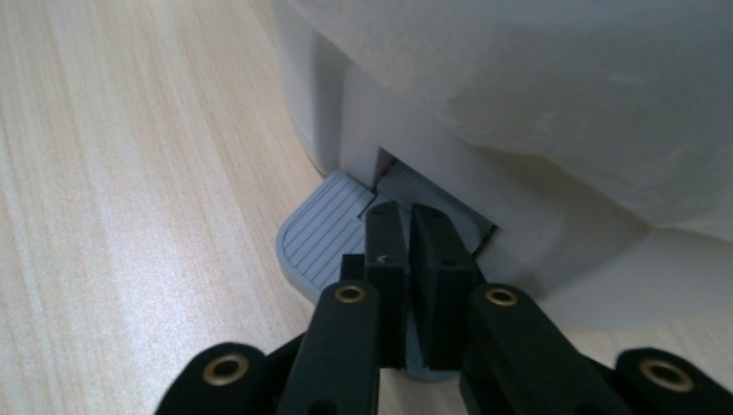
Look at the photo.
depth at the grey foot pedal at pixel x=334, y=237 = 112mm
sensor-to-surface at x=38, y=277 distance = 110mm
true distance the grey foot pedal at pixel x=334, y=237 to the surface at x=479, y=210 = 43mm
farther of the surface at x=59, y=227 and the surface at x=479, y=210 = the surface at x=59, y=227
